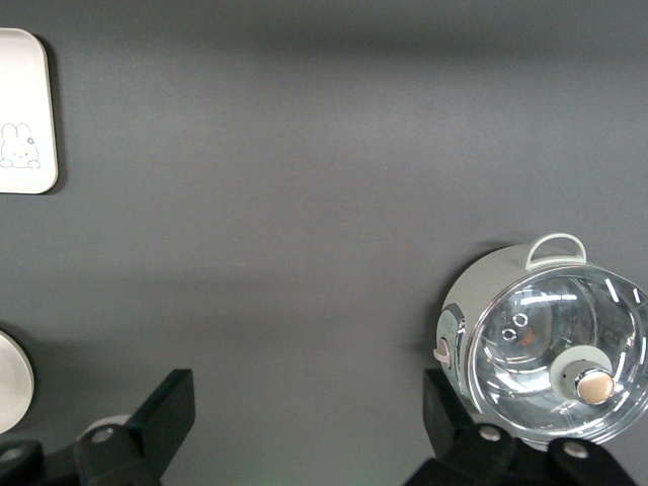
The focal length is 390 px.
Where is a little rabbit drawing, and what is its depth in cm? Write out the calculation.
Pixel: (18, 151)
Endpoints: (20, 125), (20, 167)
Span in pixels = 167 - 125 = 42 px
Physical span ≈ 6.0 cm
Depth = focal length · physical span / span in pixels = 390 · 6.0 / 42 = 55.7 cm
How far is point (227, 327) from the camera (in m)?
0.607
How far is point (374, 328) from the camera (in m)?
0.605
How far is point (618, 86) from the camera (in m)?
0.533
